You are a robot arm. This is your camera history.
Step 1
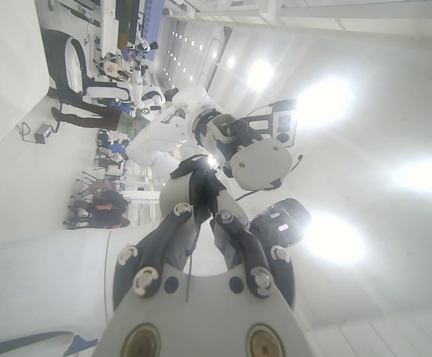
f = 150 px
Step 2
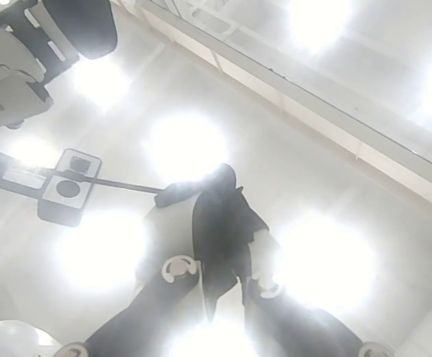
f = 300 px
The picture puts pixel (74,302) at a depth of 5.3 metres.
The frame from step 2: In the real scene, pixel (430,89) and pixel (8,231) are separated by 6.9 metres, point to point.
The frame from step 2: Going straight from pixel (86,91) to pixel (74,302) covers 4.0 metres.
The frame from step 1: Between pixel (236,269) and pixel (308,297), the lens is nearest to pixel (236,269).
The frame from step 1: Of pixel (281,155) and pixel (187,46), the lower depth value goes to pixel (281,155).
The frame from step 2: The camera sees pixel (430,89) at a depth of 3.7 metres.
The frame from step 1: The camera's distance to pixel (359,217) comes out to 4.0 metres.
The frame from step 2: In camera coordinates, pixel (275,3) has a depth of 5.0 metres.
